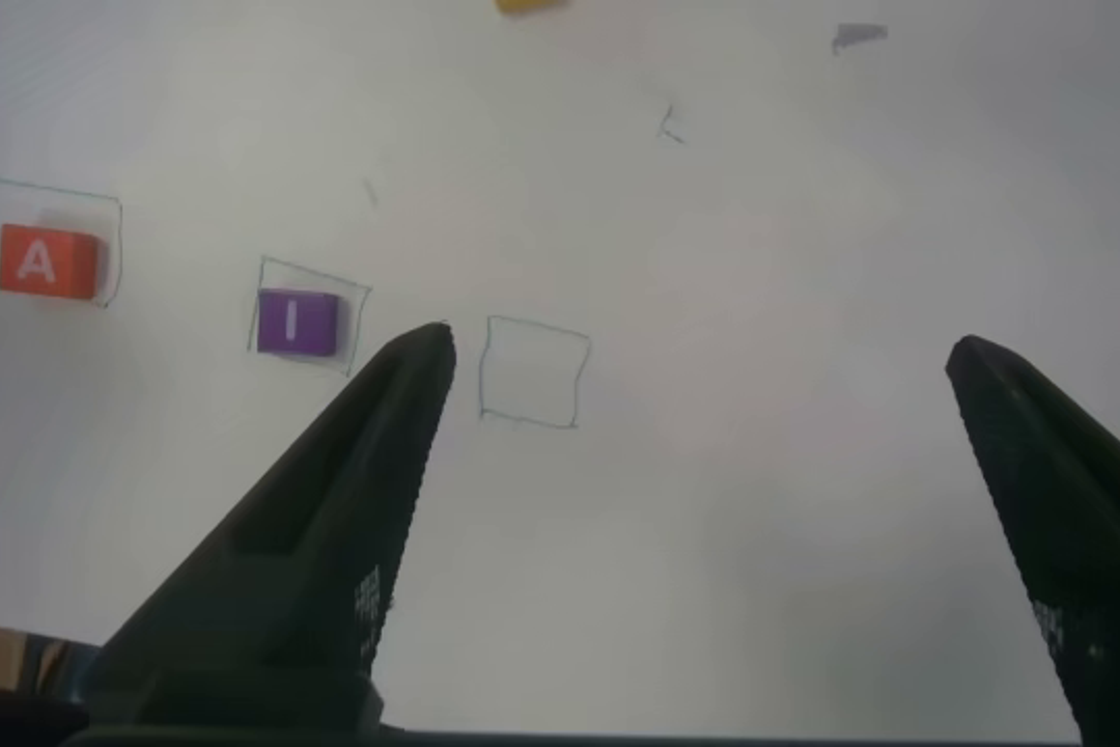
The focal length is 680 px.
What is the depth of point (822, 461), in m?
0.348
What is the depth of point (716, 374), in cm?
34.1
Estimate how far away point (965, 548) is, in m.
0.357
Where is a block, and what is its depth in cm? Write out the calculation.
Pixel: (46, 258)
Opposite edges: (44, 293), (51, 231)
Size in the image = √((51 − 44)² + (293 − 231)²) = 62 px
Physical size ≈ 2.8 cm
Depth = focal length × physical size / size in the image = 680 × 2.8 / 62 = 30.7 cm
